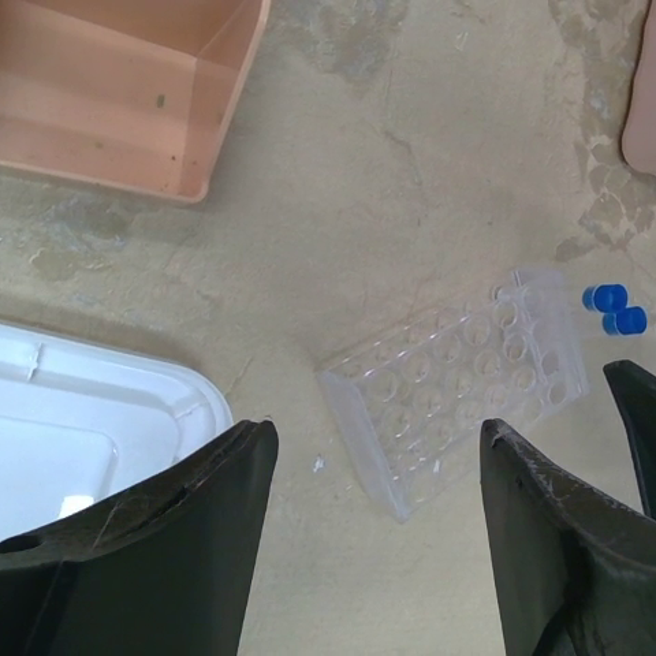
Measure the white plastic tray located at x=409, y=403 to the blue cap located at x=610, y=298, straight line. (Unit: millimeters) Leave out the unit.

114

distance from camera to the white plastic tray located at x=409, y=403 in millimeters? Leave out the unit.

308

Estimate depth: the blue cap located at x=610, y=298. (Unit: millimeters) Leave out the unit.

256

